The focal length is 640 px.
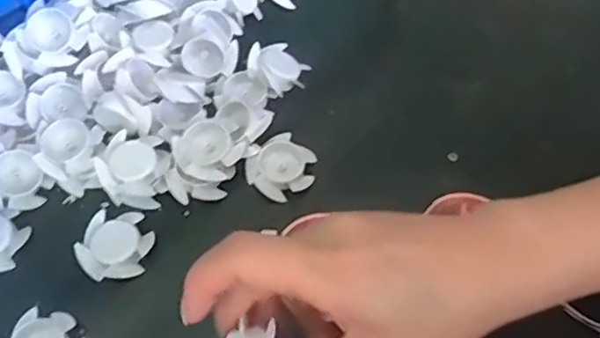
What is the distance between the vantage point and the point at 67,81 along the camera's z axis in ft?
1.29

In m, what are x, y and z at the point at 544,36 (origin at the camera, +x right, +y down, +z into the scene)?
(0.167, -0.091, 0.436)

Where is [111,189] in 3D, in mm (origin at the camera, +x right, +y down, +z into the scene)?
(-108, 12, 365)

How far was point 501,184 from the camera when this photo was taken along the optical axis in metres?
0.42

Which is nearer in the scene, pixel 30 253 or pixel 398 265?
pixel 398 265

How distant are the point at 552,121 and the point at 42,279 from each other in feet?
1.07

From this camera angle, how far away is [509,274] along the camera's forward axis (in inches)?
10.56

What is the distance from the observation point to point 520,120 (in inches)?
16.25

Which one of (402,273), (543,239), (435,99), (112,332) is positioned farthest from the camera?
(435,99)

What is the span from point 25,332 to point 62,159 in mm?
102

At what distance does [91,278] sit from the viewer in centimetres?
35.5

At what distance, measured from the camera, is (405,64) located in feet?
1.43

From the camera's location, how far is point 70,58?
15.54 inches

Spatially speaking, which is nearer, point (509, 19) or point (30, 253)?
point (30, 253)

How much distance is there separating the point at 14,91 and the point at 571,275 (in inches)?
13.04

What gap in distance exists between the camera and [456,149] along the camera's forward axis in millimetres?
424

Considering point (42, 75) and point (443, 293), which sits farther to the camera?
point (42, 75)

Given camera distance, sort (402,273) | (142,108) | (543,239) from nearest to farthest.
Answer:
(402,273) < (543,239) < (142,108)

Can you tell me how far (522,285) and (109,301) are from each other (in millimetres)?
216

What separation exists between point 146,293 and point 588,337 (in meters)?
0.24

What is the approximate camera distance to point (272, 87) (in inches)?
15.88

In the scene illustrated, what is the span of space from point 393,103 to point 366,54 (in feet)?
0.14

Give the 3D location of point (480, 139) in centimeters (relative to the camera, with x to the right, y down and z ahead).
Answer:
(11.9, -1.9, 41.9)
